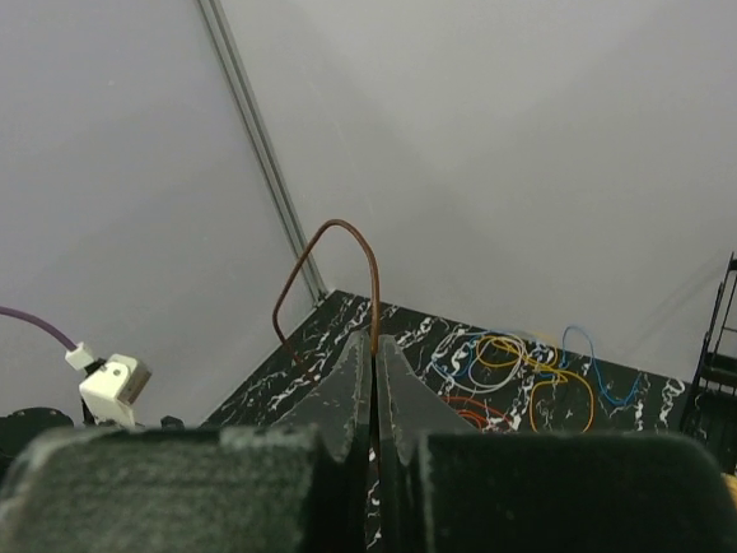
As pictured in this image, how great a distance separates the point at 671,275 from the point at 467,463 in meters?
0.770

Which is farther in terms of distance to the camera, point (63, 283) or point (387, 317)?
point (387, 317)

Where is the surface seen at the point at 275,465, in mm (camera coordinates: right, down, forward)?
(-6, 13, 33)

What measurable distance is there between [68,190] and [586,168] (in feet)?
2.473

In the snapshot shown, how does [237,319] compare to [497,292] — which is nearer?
[497,292]

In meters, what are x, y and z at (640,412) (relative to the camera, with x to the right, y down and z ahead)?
(0.419, 0.208, 0.750)

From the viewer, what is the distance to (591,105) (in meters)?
0.606

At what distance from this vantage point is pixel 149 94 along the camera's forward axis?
82.8 cm

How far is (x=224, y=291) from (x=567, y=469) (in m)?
1.034

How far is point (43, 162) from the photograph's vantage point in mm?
729

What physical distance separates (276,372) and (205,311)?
0.188m

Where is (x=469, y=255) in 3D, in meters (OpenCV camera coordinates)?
(0.178, -0.037, 0.879)

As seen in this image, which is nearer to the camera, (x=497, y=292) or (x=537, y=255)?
(x=537, y=255)

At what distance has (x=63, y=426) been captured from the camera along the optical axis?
41.2 centimetres

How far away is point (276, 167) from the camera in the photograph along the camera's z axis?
103.1cm

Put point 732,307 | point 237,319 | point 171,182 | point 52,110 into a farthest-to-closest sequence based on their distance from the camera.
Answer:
point 237,319 > point 171,182 > point 52,110 > point 732,307

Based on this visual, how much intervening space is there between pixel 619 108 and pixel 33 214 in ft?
2.661

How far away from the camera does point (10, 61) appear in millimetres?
677

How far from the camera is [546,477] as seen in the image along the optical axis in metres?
0.032

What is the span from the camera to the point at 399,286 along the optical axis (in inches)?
41.38

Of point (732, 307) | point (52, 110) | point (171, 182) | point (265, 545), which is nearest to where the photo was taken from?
point (265, 545)

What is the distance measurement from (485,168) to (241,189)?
1.641 ft

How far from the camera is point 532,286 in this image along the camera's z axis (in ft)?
2.749
